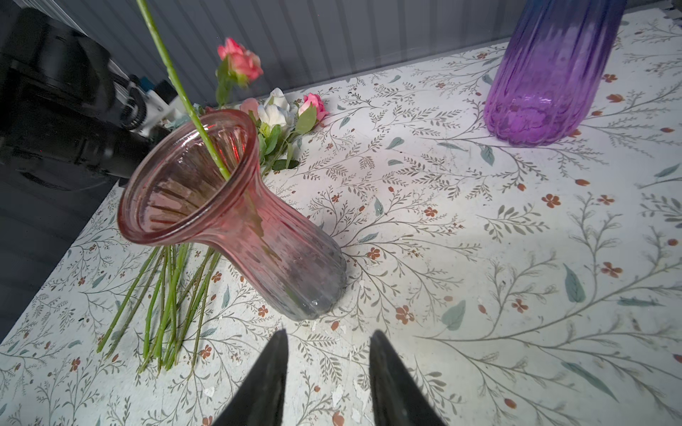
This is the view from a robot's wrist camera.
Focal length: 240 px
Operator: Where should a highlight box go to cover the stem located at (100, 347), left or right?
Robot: left
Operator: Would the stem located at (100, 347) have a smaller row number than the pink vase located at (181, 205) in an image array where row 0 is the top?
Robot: no
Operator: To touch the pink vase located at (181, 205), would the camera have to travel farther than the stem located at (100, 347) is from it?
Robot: no
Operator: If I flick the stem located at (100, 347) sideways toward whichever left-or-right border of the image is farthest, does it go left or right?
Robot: right
